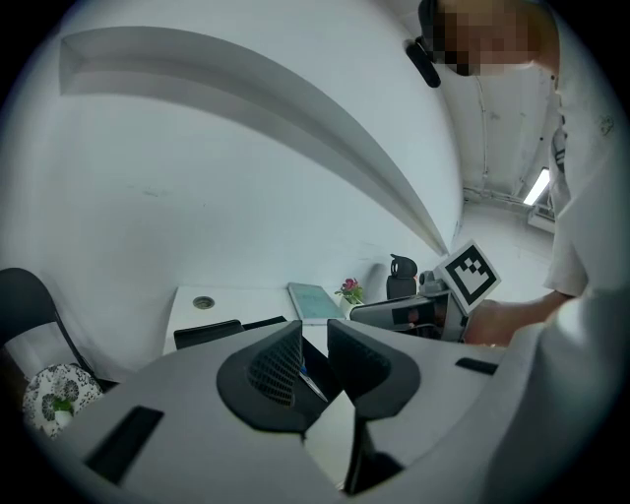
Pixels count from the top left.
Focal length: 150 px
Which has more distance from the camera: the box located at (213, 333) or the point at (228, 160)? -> The point at (228, 160).
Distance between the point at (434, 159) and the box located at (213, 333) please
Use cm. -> Approximately 166.0 cm.
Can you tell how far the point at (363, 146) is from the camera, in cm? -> Approximately 55.2 cm.
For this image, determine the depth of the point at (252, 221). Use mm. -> Approximately 490 mm.
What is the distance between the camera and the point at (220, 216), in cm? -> Approximately 42.5 cm.
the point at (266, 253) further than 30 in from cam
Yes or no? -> No.
